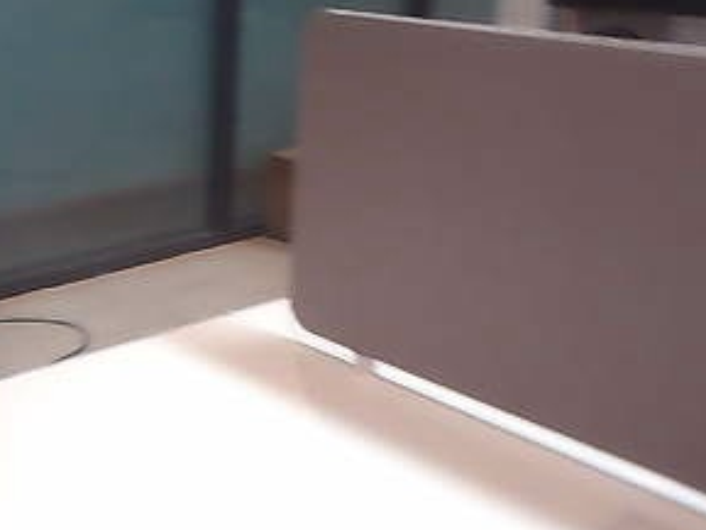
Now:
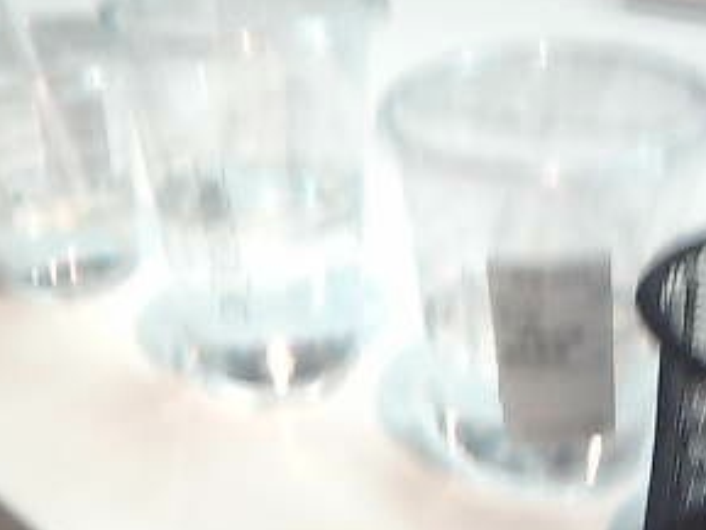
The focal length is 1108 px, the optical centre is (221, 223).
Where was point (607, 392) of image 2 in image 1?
out of view
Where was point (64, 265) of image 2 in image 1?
out of view
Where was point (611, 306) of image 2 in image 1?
out of view
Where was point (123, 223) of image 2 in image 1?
out of view
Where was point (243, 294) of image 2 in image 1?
out of view
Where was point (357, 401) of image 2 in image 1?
out of view
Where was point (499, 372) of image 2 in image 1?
out of view
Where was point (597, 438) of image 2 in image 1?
out of view
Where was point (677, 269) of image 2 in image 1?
out of view
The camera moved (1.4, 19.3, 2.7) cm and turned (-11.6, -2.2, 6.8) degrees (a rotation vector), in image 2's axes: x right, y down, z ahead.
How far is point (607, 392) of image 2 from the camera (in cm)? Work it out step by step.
In image 1: out of view, so can't triangulate
Depth by eye ≈ 32.1 cm
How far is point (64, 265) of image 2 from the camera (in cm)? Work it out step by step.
In image 1: out of view, so can't triangulate
Depth by eye ≈ 47.5 cm
